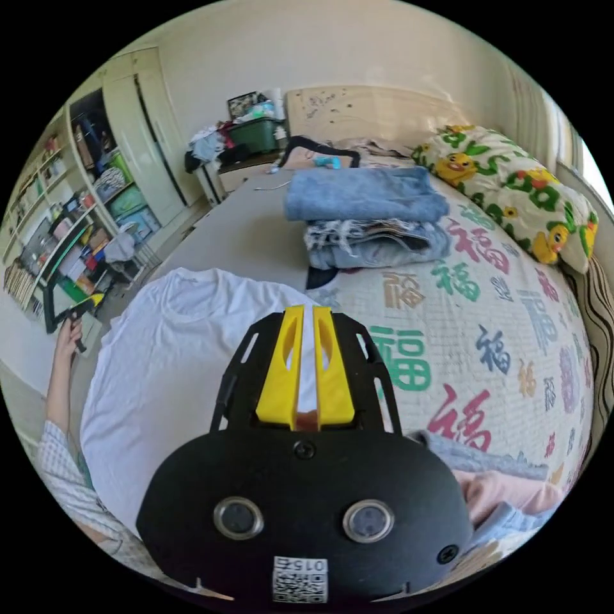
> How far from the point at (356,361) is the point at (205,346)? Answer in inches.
12.5 inches
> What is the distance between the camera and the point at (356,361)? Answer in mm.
79 millimetres
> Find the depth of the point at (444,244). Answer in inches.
12.0 inches
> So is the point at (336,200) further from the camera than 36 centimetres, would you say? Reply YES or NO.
NO
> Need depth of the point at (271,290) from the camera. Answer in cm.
35.6 centimetres
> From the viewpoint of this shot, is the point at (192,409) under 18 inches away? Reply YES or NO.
YES
